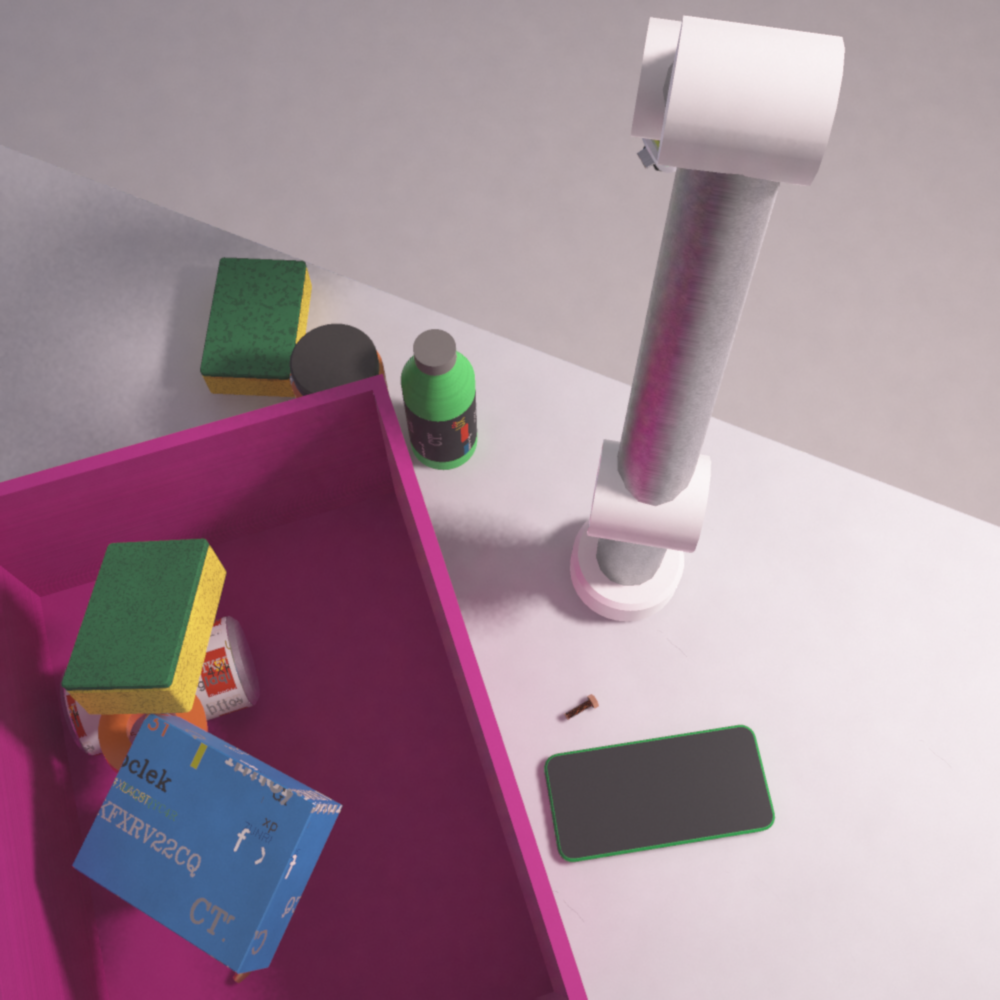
**Question:** Quick check: how far is the phone at 658,793 from the sponge at 255,326? Give it in inches.
**Answer:** 18.9

**Question:** Find the distance between the phone at 658,793 and the camera. Give it in inches.
**Answer:** 30.2

**Question:** distance camera pixel 409,951
Give it in inches.
**Answer:** 28.8

**Question:** Need depth of the box at 207,841 from the camera. Give it in inches.
**Answer:** 24.3

**Question:** If you measured from the camera, would pixel 466,394 or pixel 899,118 be closer?
**Answer:** pixel 466,394

**Question:** what depth is pixel 655,91 at
Give it in inches.
**Answer:** 23.3

**Question:** If you measured straight from pixel 655,91 to the box at 207,841 with a ruler, what would you get? Give it in inches.
**Answer:** 19.2

**Question:** Less than 27 inches between the lens and the sponge at 255,326? True or false?
**Answer:** False

